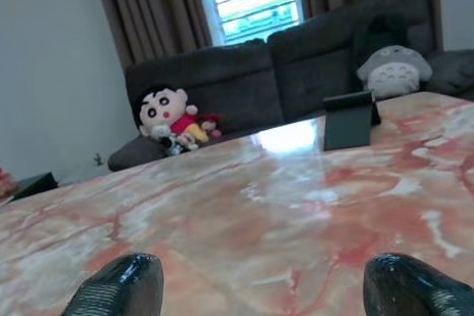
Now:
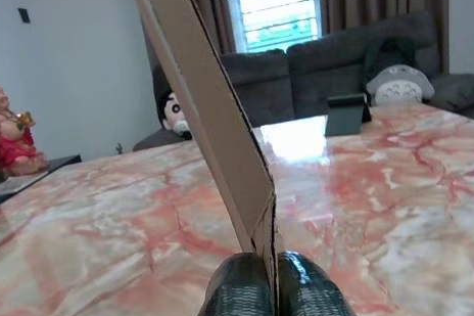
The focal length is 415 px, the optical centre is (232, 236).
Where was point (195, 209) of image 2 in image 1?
hidden
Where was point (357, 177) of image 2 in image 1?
[385, 230]
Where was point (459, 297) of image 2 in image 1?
out of view
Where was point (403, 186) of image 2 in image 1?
[468, 252]
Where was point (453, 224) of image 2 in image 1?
out of view
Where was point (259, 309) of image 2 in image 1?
on the gripper
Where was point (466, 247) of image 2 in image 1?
out of view
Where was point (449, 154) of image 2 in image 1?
out of view
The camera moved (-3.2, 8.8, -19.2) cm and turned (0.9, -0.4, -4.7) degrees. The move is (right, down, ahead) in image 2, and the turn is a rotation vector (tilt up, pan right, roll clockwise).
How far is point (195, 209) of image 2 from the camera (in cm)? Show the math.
Same point in image 1: hidden, so can't triangulate
Estimated depth ≈ 55.1 cm
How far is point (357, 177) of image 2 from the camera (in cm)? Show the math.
Same point in image 1: (385, 230)
Lens distortion: small
Without the rotation = (385, 230) rotated by (-0.9, 0.4, 4.7) degrees = (388, 249)
Disparity in y = 249 − 177 = 72 px
Pixels from centre = 249 − 236 = 13 px
Depth = (focal length × move down − pixels from centre × move ahead) / disparity = (415 × 8.8 − 13 × (-19.2)) / 72 = (3652 − (-249.6)) / 72 = 3901.6 / 72 = 54.2 cm
